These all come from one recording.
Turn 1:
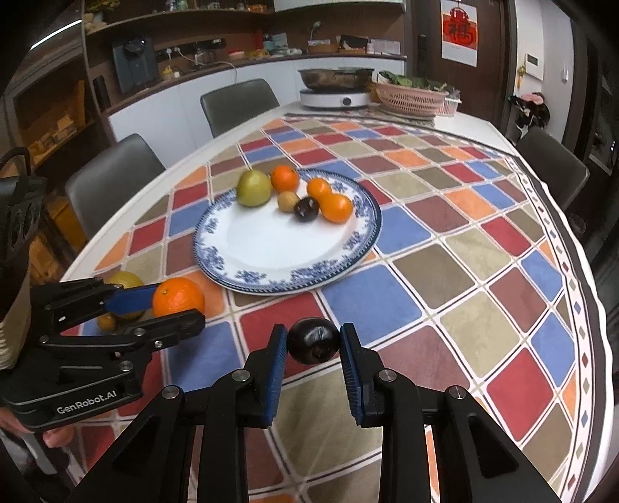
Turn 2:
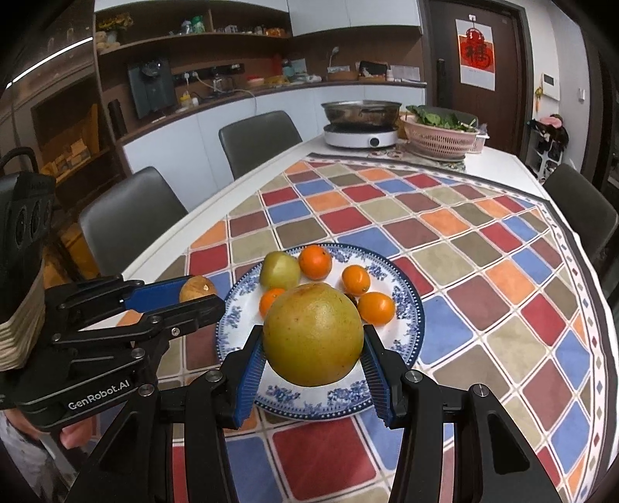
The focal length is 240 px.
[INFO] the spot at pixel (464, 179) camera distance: 470 mm
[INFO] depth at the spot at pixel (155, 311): 107 mm
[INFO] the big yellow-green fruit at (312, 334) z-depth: 94 mm
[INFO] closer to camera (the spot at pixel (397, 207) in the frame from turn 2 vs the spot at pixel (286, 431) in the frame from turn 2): the spot at pixel (286, 431) in the frame from turn 2
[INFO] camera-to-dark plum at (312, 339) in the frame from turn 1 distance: 110 mm
